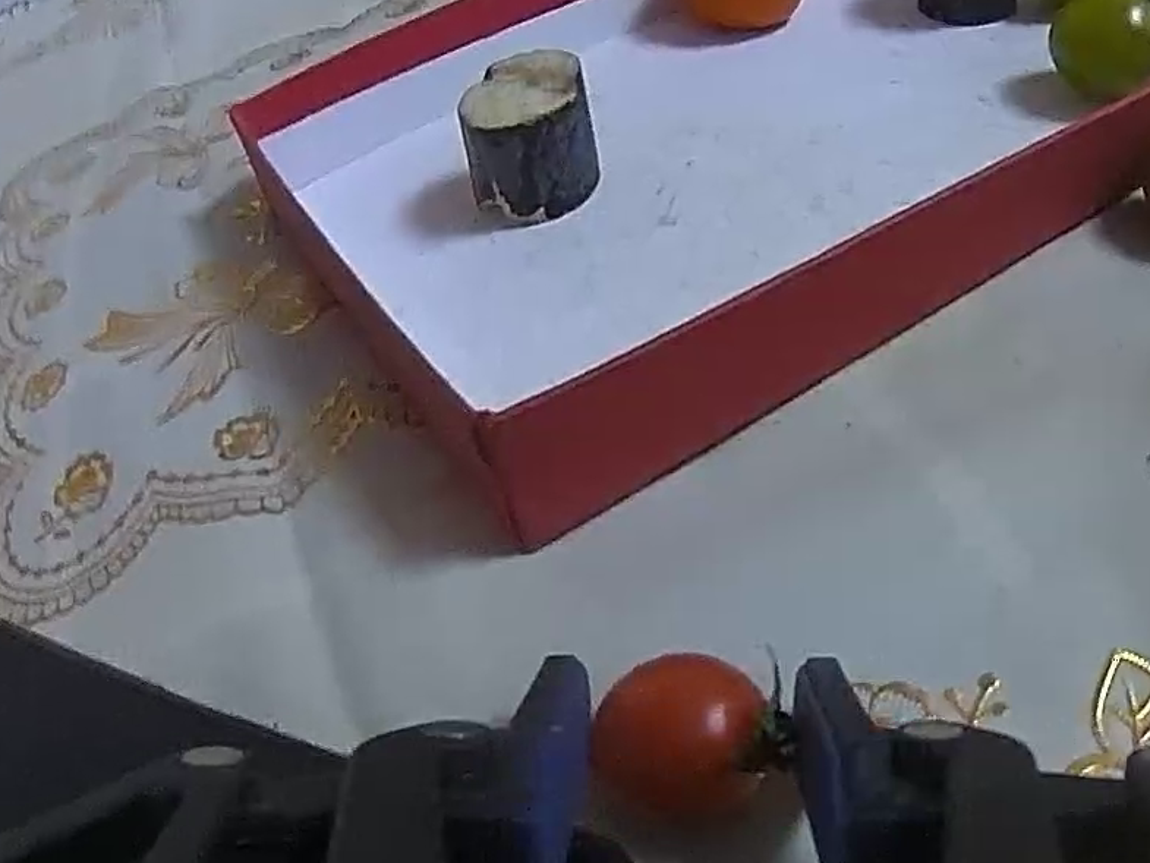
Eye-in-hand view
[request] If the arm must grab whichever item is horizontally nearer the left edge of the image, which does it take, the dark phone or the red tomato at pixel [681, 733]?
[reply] The dark phone
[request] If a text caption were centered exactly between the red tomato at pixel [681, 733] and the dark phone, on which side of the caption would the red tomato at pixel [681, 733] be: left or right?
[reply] Right
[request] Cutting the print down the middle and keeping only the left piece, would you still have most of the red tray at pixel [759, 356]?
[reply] No
